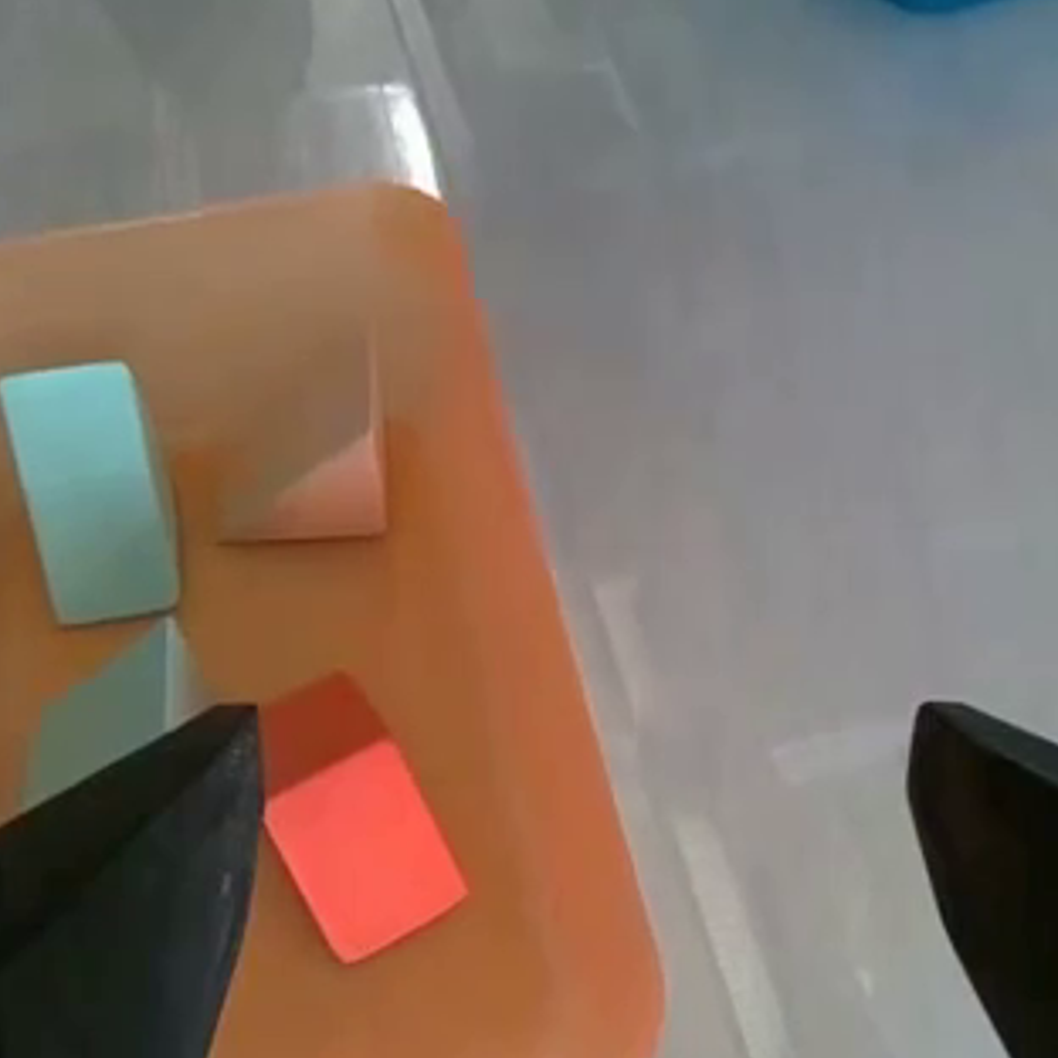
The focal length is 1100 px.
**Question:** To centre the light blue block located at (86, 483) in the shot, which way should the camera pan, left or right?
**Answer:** left

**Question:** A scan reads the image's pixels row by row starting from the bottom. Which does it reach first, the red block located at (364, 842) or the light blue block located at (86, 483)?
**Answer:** the red block

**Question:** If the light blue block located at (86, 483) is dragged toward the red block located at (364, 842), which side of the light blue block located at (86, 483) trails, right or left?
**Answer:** left

